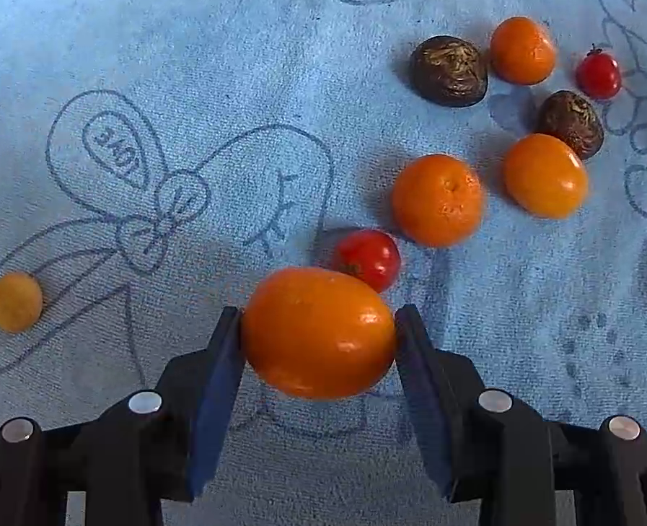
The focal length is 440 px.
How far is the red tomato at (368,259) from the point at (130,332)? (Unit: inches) 4.1 in
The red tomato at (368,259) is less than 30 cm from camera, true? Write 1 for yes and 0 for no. 1
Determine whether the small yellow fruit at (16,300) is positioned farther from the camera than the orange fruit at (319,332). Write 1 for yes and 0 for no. 1
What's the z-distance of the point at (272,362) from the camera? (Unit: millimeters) 110 mm
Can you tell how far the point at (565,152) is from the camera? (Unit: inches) 7.1 in
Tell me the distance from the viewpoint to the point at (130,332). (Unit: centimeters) 17.5 cm
